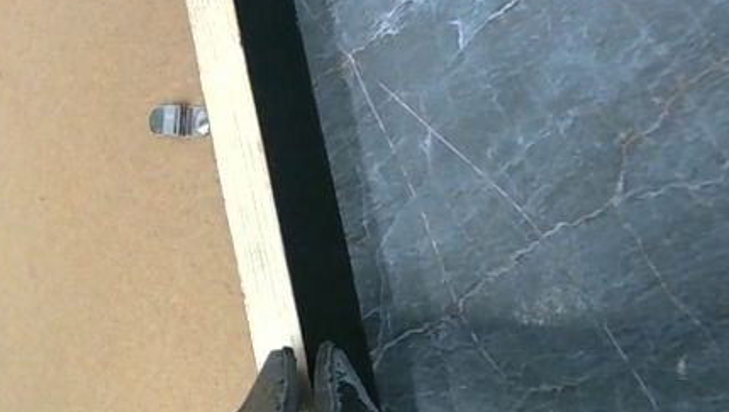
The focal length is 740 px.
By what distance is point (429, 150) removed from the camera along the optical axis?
15.5 centimetres

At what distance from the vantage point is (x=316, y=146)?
0.553ft

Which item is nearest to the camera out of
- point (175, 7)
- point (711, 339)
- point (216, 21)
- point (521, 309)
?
point (711, 339)

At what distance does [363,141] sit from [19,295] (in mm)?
150

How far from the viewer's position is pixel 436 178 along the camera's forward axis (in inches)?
6.04

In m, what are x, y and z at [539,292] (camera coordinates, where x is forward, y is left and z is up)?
(0.139, -0.033, -0.016)

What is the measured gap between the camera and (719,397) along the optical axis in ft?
0.39

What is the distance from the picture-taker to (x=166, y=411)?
0.20 meters

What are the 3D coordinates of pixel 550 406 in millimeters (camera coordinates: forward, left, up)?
(137, -35, -38)

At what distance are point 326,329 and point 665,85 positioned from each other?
79 mm

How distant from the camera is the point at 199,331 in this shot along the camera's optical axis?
0.19 meters

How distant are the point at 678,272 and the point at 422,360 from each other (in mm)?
54

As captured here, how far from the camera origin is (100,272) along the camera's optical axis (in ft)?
0.70

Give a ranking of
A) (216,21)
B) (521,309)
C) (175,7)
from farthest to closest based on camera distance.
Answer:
(175,7) > (216,21) > (521,309)

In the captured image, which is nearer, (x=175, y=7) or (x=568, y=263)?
(x=568, y=263)

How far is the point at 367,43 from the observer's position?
165mm

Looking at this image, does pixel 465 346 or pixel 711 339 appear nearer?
pixel 711 339

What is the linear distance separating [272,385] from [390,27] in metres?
0.08

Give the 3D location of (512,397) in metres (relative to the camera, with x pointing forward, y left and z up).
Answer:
(0.142, -0.029, -0.037)

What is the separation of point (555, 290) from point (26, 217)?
7.14 inches

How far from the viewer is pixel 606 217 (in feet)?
0.43

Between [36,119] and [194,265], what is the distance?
0.09m

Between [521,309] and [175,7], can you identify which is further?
[175,7]
